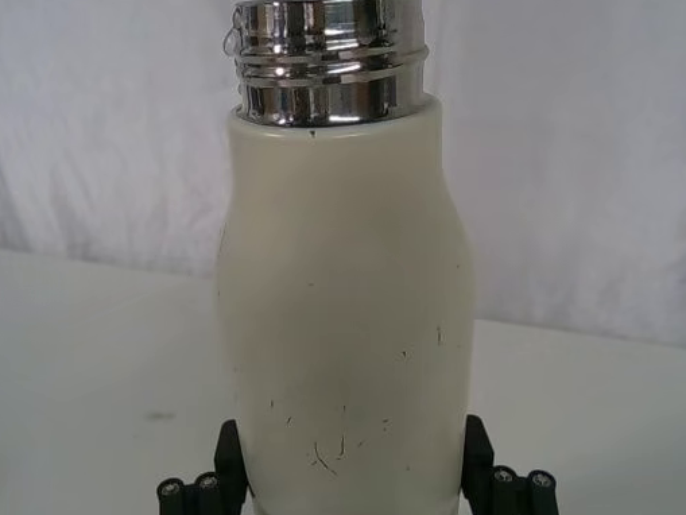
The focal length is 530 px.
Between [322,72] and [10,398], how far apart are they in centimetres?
37.4

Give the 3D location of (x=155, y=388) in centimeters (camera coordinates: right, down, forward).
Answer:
(-13.0, 9.1, 36.4)

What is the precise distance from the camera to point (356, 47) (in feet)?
0.340

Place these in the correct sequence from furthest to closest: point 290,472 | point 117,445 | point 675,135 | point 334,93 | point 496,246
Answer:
point 496,246 → point 675,135 → point 117,445 → point 290,472 → point 334,93

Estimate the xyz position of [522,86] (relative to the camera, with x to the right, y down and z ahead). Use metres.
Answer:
(0.129, -0.123, 0.385)

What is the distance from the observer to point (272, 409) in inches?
5.29

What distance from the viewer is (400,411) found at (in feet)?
0.434

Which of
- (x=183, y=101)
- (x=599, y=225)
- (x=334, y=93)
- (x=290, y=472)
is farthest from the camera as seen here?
(x=183, y=101)

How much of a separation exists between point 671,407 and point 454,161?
0.225 meters

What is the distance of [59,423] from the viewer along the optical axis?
0.338 metres

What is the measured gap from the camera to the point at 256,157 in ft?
0.369

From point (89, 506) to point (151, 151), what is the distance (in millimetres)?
353

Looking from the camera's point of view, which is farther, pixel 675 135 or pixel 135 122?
pixel 135 122

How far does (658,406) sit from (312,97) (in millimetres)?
315

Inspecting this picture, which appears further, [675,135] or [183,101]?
[183,101]

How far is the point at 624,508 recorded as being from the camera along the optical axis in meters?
0.260

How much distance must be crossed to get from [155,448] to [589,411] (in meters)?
0.262

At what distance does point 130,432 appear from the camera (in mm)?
328

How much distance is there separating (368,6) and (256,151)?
3.6cm

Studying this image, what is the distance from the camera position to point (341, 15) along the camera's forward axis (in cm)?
10.1

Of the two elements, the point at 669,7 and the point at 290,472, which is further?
the point at 669,7

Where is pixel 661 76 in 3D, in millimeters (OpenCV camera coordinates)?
(211, -121, 356)

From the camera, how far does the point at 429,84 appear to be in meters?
0.405
